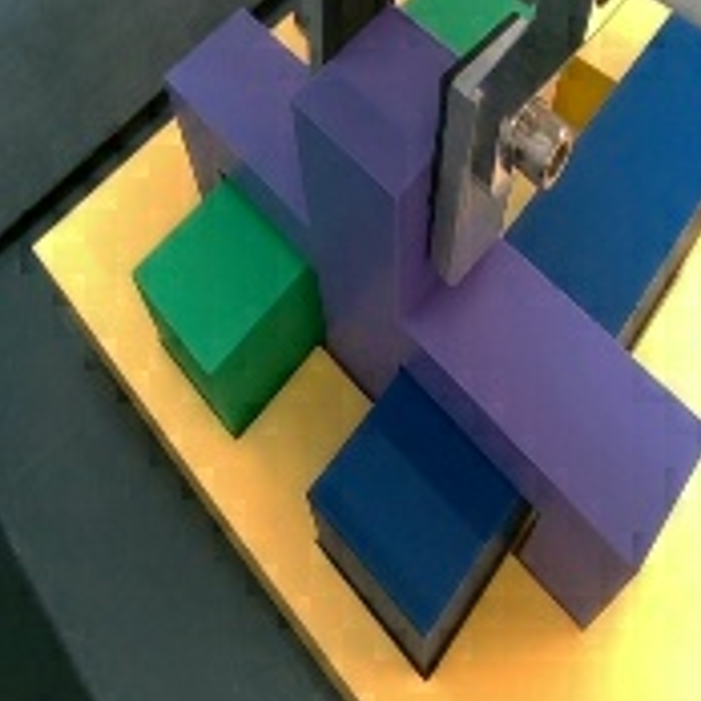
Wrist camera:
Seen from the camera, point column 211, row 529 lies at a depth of 0.234 m.
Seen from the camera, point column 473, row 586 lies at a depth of 0.150 m.
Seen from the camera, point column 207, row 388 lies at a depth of 0.178 m.
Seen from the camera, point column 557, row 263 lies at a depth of 0.168 m.
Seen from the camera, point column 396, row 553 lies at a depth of 0.141 m.
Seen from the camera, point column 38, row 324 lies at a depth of 0.279 m.
